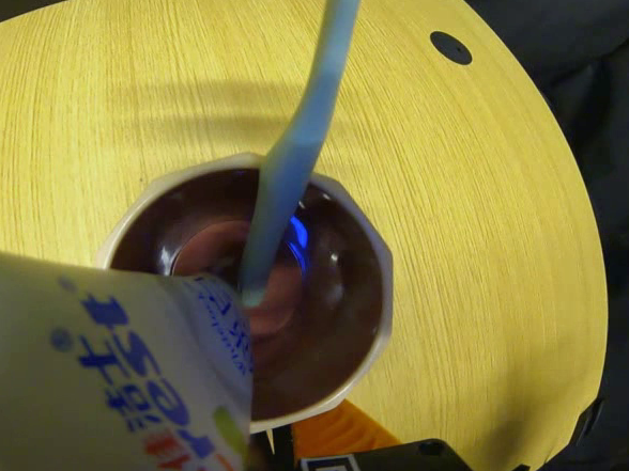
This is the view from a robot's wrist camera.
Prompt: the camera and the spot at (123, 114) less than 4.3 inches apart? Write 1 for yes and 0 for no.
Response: 0

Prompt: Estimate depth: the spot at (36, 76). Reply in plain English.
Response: Estimated at 8.3 inches.

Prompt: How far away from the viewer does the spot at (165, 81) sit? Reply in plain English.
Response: Somewhere near 9.7 inches.

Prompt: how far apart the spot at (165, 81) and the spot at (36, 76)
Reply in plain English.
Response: About 5.4 inches apart.

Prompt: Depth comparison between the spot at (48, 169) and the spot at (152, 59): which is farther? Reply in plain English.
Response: The spot at (152, 59) is more distant.

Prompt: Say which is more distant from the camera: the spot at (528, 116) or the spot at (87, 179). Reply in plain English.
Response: The more distant is the spot at (528, 116).

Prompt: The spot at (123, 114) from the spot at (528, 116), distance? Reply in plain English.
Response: Around 18.8 inches.

